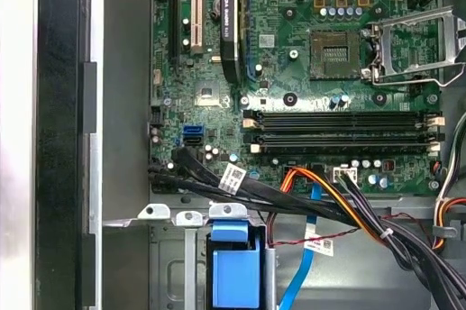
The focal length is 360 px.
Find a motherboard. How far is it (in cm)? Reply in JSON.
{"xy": [263, 84], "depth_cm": 30.3}
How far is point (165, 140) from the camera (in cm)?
30.6
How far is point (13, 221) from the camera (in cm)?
33.6
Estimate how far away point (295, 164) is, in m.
0.28
